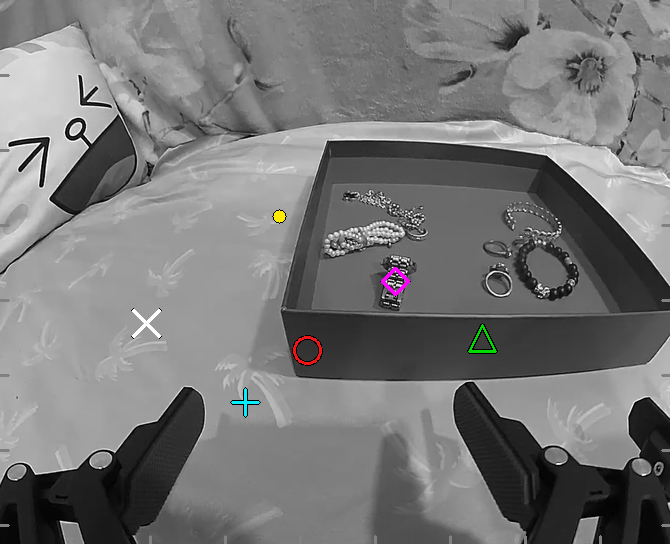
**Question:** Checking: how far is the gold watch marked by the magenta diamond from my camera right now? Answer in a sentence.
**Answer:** Seen from the camera, the gold watch marked by the magenta diamond lies at a depth of 0.209 m.

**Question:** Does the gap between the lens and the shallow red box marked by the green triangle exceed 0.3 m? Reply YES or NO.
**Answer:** NO

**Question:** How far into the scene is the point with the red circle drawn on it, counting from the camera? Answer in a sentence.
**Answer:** Measured from the camera, the point with the red circle drawn on it is 0.155 m away.

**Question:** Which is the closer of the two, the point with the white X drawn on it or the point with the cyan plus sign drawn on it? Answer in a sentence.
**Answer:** When the point with the white X drawn on it and the point with the cyan plus sign drawn on it are compared by distance to the camera, the closer is the point with the cyan plus sign drawn on it.

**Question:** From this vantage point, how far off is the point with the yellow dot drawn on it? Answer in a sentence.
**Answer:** Seen from the camera, the point with the yellow dot drawn on it lies at a depth of 0.308 m.

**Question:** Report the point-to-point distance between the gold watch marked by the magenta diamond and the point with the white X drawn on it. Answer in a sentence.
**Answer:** distance from the gold watch marked by the magenta diamond to the point with the white X drawn on it is roughly 0.166 m

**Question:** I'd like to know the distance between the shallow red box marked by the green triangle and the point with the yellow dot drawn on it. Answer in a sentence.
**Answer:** Going straight from the shallow red box marked by the green triangle to the point with the yellow dot drawn on it covers 0.219 m.

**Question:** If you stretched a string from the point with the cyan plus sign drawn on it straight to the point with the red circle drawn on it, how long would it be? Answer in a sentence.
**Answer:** The estimated distance from the point with the red circle drawn on it to the point with the cyan plus sign drawn on it is 0.043 m.

